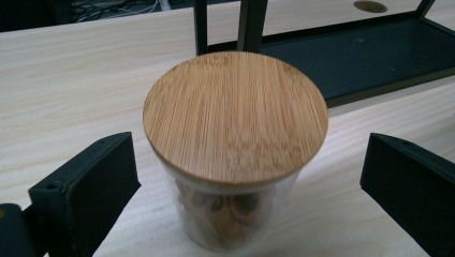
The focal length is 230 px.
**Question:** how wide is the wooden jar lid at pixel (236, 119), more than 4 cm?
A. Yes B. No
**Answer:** A

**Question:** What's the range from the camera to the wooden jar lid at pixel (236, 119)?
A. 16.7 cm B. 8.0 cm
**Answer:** B

